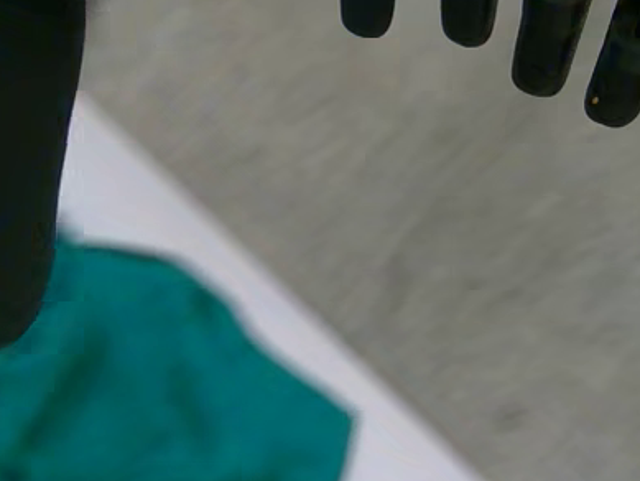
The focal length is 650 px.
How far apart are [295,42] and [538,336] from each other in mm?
434

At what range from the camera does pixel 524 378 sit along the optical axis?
2.090 feet

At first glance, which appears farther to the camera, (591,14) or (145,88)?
(145,88)

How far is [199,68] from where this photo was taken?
84.0 cm

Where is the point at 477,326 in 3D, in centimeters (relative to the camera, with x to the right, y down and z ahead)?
(16.3, 8.9, 66.1)

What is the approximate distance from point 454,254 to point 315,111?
235mm

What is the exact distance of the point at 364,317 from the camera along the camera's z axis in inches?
28.44

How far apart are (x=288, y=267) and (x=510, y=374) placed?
0.923ft

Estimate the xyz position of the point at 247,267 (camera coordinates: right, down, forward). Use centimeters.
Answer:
(-8.5, 3.3, 77.2)

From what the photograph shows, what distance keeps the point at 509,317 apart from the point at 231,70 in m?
0.450

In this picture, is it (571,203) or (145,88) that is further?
(145,88)

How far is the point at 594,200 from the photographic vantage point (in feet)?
2.007

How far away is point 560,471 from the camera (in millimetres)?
618

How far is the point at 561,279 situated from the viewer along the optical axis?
624mm

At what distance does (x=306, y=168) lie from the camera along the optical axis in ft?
2.498

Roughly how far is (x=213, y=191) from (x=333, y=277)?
0.654 ft

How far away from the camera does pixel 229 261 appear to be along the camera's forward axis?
2.471ft

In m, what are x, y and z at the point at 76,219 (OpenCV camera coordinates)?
(-0.230, -0.019, 0.623)

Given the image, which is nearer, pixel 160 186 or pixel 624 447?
pixel 624 447

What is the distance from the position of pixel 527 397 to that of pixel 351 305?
21.3cm

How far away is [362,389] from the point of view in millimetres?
673
